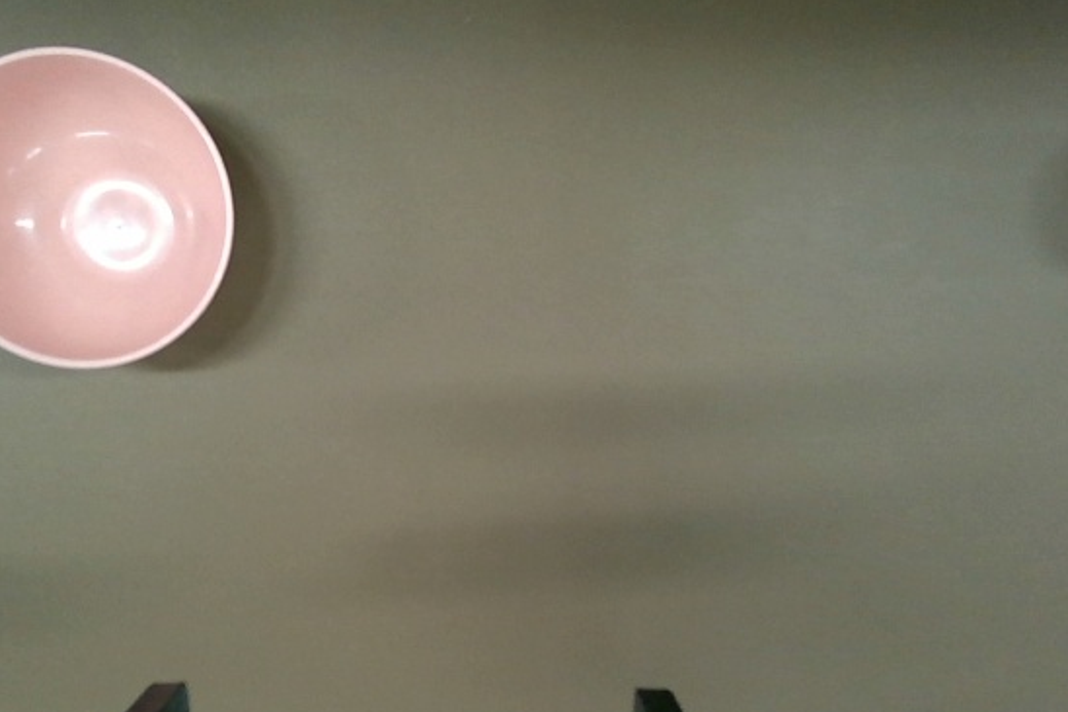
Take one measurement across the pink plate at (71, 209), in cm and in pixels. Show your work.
True size ≈ 13.8 cm
Edge pixels: (71, 49), (71, 367)
Size in the image = 367 - 49 = 318 px
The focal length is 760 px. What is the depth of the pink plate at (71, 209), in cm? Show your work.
Depth = focal length * true size / size in the image = 760 * 13.8 / 318 = 33.0 cm
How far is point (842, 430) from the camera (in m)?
0.436
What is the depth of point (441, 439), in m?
0.411
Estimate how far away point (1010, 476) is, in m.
0.452
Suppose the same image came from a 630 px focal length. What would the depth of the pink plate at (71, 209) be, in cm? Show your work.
Depth = focal length * true size / size in the image = 630 * 13.8 / 318 = 27.3 cm
